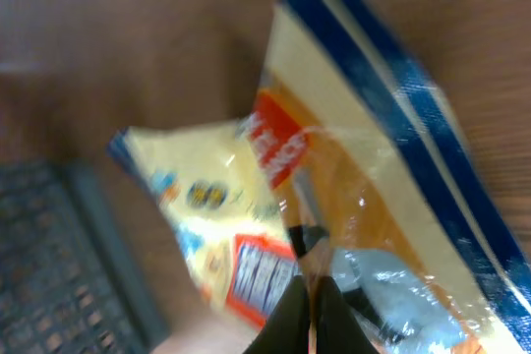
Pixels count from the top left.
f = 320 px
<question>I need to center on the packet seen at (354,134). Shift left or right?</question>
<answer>right</answer>
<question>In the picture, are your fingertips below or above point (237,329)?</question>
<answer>above</answer>
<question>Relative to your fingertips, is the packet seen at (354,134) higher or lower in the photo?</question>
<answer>higher</answer>
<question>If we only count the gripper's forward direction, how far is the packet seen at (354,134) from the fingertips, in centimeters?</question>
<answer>6.6</answer>
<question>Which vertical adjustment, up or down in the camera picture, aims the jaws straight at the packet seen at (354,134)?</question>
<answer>up</answer>
